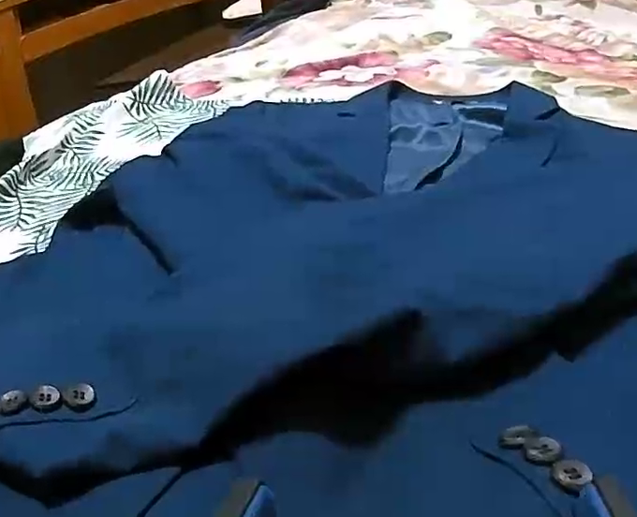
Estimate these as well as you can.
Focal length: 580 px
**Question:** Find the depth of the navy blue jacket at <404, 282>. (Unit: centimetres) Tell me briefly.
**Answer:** Close to 24.7 cm.

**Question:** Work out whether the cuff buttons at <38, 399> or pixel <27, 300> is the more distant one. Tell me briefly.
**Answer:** pixel <27, 300>

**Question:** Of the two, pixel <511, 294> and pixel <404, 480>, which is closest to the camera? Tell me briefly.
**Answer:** pixel <404, 480>

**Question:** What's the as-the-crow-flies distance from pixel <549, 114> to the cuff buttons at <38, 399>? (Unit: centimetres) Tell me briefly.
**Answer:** approx 43.4 cm

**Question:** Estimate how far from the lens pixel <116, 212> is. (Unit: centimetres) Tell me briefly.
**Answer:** About 39.1 cm from the camera.

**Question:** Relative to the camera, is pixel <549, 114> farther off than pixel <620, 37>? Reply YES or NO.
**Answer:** NO

